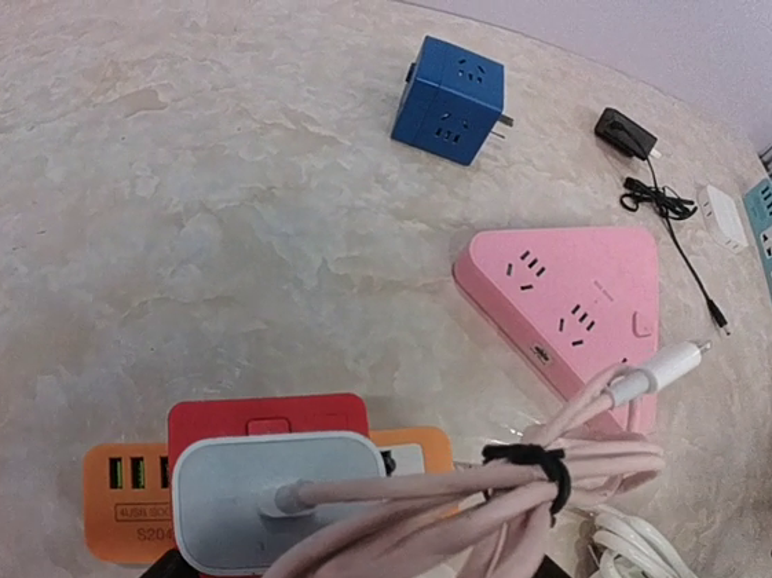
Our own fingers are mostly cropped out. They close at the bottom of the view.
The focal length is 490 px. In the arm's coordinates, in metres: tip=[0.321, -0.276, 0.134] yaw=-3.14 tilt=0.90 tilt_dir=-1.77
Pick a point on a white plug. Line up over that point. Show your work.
White plug: at (247, 502)
Going straight down, the gripper lands at: (350, 571)
Error right in the picture ≈ -0.022 m
Error up in the picture ≈ 0.014 m
Picture right, in the arm's axes = (cos(yaw), sin(yaw)) = (cos(-3.14), sin(-3.14)) = (-1.000, -0.002)
Picture up, in the arm's axes = (-sin(yaw), cos(yaw)) = (0.002, -1.000)
Move = error right · picture right + error up · picture up = -0.022 · (-1.000, -0.002) + 0.014 · (0.002, -1.000) = (0.022, -0.014) m
Target = tip + move = (0.321, -0.276) + (0.022, -0.014) = (0.343, -0.290) m
Length of the move = √(0.022² + (-0.014)²) = 0.026 m
Lined up already (within 0.02 m)? 0.026 ≥ 0.02, so no
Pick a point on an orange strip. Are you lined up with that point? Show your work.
Orange strip: at (123, 502)
Going straight down, the gripper lands at: (350, 571)
Error right in the picture ≈ -0.069 m
Error up in the picture ≈ 0.017 m
Picture right, in the arm's axes = (cos(yaw), sin(yaw)) = (cos(-3.14), sin(-3.14)) = (-1.000, -0.002)
Picture up, in the arm's axes = (-sin(yaw), cos(yaw)) = (0.002, -1.000)
Move = error right · picture right + error up · picture up = -0.069 · (-1.000, -0.002) + 0.017 · (0.002, -1.000) = (0.069, -0.017) m
Target = tip + move = (0.321, -0.276) + (0.069, -0.017) = (0.390, -0.293) m
Length of the move = √(0.069² + (-0.017)²) = 0.071 m
Lined up (within 0.02 m)? 0.071 ≥ 0.02, so no
